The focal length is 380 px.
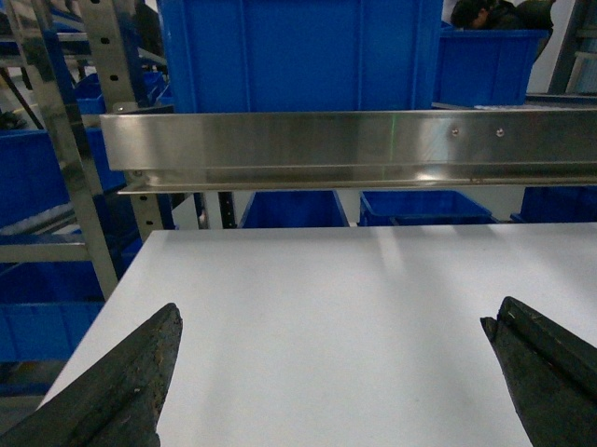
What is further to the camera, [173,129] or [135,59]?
[135,59]

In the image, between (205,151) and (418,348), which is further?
(205,151)

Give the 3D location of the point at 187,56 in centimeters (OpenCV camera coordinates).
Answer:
(-13.8, -20.6, 43.2)

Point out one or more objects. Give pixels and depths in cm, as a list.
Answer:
- perforated steel upright post (112, 56): 52.3 cm

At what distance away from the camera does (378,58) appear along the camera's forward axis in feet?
1.471

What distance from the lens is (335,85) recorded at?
460mm

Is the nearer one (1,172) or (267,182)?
(267,182)

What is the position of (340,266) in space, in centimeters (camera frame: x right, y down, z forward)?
(4.2, 4.2, 49.4)

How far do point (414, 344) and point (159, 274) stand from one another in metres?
0.320

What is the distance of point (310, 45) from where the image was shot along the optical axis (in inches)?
17.22

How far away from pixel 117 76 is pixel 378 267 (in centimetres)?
46.0

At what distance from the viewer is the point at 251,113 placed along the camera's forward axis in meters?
0.429

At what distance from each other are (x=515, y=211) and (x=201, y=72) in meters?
1.052

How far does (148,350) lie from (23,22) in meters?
0.607

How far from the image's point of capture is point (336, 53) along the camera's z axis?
1.455 feet

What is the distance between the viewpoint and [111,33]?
20.01 inches

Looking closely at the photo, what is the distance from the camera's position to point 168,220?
70.8cm

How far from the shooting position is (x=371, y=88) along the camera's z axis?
1.524 ft
